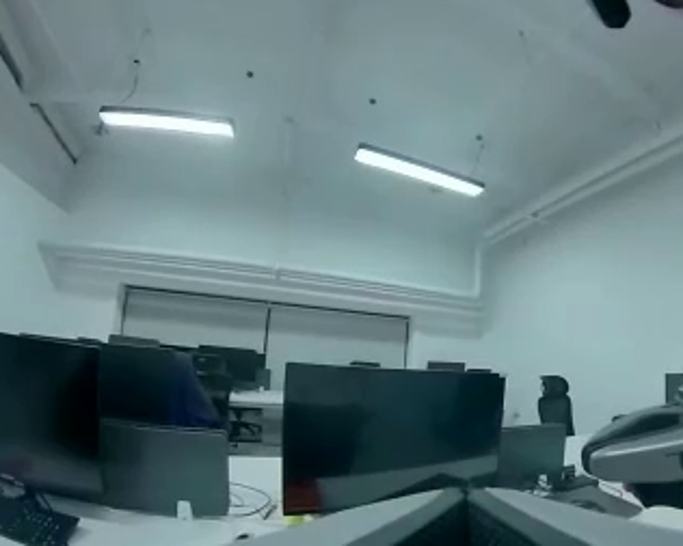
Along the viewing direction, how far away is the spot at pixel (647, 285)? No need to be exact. 6 ft.
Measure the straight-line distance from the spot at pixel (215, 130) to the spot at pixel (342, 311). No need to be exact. 8 ft.
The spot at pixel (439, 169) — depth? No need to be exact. 9 ft.
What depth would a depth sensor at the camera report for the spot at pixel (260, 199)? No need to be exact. 14 ft.
